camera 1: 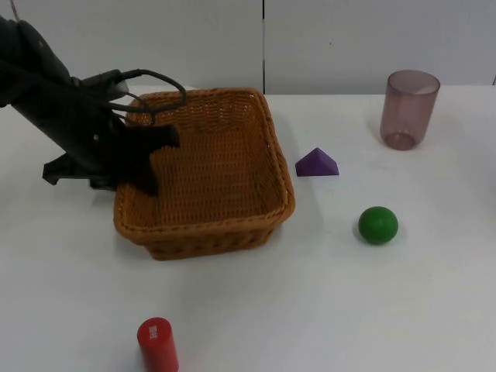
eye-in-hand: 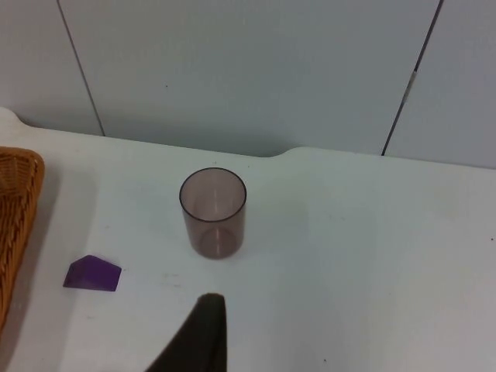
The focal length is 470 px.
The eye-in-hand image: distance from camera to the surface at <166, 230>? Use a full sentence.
The surface at <166, 230> is at a depth of 58.0 centimeters.
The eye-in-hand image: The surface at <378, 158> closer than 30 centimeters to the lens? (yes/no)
no
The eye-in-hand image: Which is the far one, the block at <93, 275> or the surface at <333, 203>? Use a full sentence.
Between the block at <93, 275> and the surface at <333, 203>, the object deeper in the scene is the surface at <333, 203>.
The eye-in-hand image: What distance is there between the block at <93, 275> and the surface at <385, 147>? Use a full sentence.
The distance of the block at <93, 275> from the surface at <385, 147> is about 40.5 centimeters.
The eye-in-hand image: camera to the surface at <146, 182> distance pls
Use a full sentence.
The distance between the lens and the surface at <146, 182> is 62.5 centimeters.
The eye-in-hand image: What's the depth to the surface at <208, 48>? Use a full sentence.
As far as I can tell, the surface at <208, 48> is 55.1 centimeters from the camera.
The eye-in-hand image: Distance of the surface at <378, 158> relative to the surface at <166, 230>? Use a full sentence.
In the real scene, the surface at <166, 230> and the surface at <378, 158> are separated by 30.6 centimeters, point to point.
